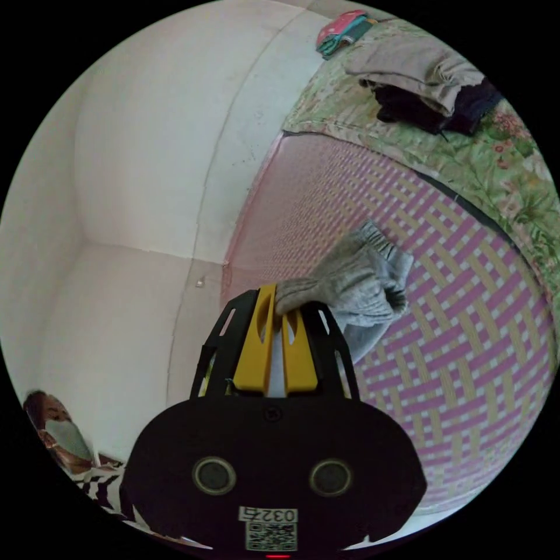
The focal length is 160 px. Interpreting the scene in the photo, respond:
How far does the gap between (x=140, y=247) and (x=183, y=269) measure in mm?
676

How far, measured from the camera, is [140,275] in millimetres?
1474

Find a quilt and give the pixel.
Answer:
[496, 170]

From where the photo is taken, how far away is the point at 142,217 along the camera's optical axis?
1.282 m

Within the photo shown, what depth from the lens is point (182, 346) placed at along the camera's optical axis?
1.354 metres

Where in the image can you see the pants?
[355,286]

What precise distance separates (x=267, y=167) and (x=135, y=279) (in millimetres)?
1782

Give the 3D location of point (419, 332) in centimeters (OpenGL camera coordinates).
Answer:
(18.5, -6.0, -16.3)

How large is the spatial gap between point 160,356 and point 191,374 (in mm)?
343

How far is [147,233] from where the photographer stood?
1.452 meters

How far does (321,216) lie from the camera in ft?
1.403

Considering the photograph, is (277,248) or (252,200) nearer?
(277,248)

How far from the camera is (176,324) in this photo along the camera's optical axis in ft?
4.680

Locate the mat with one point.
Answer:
(466, 361)

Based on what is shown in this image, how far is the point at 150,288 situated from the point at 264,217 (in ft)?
4.823

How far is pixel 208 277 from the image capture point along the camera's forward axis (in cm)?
182.6

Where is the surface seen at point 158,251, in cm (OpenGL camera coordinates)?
(-147.4, 42.8, -167.1)

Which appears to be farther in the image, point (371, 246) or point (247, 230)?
point (247, 230)

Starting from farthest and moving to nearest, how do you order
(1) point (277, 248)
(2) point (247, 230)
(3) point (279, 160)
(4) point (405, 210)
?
(2) point (247, 230)
(3) point (279, 160)
(1) point (277, 248)
(4) point (405, 210)

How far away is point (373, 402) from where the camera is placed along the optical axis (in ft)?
0.618
